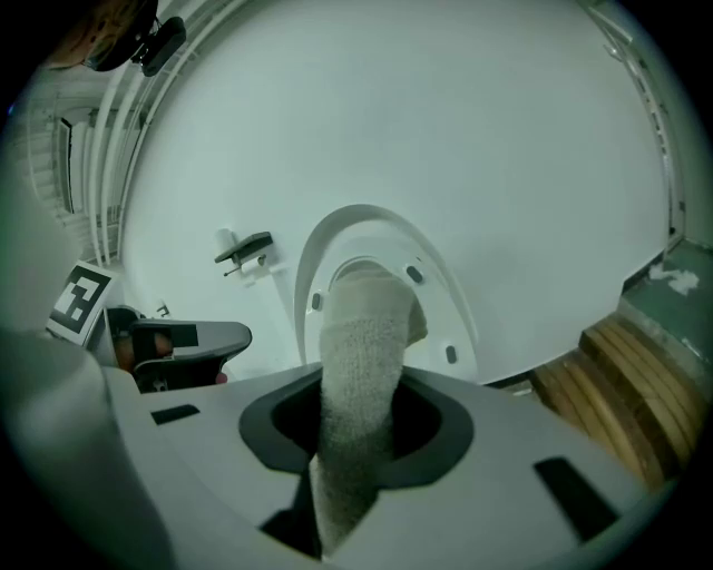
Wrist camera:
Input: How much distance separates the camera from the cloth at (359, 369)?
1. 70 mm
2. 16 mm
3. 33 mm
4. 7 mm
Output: 1
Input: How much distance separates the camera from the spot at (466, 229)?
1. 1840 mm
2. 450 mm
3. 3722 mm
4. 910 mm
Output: 2
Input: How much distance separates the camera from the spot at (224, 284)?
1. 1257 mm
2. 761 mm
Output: 2
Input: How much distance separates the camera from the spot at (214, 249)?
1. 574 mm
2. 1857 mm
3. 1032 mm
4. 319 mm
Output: 1
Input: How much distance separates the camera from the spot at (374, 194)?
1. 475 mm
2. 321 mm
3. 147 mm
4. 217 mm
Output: 1
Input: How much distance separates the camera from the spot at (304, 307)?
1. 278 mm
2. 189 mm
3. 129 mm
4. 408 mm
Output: 4
